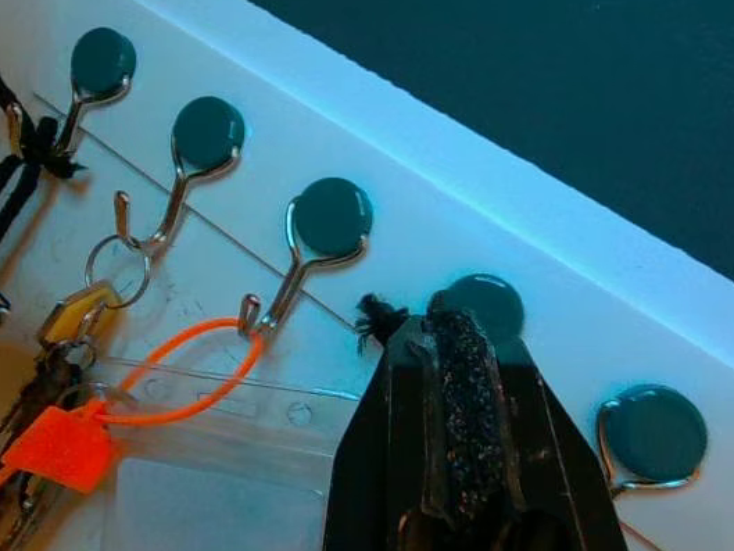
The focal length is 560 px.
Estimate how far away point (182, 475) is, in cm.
14.1
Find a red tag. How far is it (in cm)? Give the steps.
Pixel: (65, 447)
Opposite edges: (26, 431), (112, 461)
Apparent span = √((112 − 26)² + (461 − 431)²) = 91 px
True span ≈ 2.2 cm
Distance from the camera = focal length × true span ÷ apparent span = 560 × 2.2 ÷ 91 = 13.5 cm
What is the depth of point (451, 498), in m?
0.066
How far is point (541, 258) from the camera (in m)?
0.134
